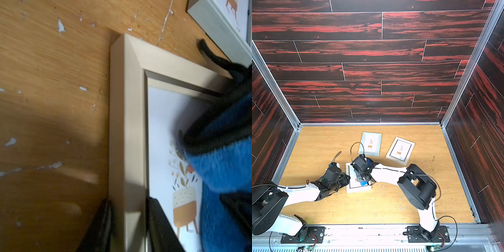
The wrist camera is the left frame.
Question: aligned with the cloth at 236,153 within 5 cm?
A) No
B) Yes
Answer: A)

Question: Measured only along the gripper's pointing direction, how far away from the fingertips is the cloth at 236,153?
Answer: 1.7 cm

